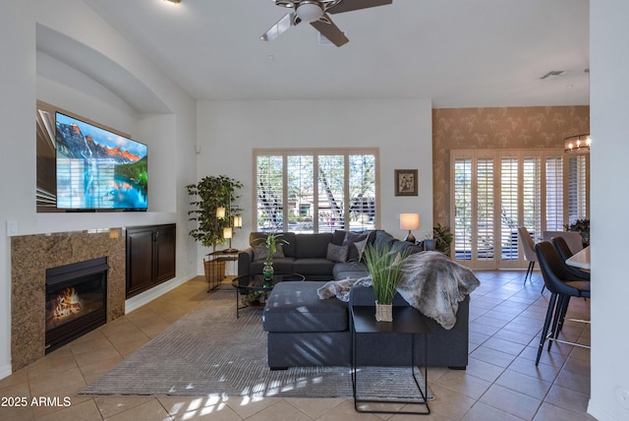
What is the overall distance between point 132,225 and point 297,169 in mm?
2941

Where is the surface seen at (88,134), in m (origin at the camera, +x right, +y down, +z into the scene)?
(-2.50, -0.85, 3.27)

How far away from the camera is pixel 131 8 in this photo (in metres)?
3.07

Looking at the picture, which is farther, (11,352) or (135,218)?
(135,218)

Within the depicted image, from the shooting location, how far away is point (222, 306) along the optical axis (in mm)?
3941

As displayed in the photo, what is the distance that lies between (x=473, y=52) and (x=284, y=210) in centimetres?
385

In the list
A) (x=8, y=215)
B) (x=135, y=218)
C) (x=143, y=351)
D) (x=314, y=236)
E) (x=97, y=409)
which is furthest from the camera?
(x=314, y=236)

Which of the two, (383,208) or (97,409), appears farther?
(383,208)

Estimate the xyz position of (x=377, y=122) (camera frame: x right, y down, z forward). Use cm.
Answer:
(123, -171, 572)

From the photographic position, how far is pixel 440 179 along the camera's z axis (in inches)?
241

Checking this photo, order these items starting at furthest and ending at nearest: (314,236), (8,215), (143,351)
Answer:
(314,236) > (143,351) > (8,215)

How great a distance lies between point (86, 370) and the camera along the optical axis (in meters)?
2.41

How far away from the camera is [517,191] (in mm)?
5898

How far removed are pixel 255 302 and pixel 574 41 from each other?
5189 mm

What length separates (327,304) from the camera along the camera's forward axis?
2398mm

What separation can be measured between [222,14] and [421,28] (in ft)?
7.27

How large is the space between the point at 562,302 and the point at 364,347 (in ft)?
6.17

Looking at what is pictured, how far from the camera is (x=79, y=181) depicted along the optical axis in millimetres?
3160

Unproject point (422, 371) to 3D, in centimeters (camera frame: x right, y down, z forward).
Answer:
(86, 128, 235)

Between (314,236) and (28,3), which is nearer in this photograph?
(28,3)

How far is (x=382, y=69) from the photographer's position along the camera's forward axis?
174 inches

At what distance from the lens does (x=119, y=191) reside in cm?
377

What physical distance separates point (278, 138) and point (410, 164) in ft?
8.55
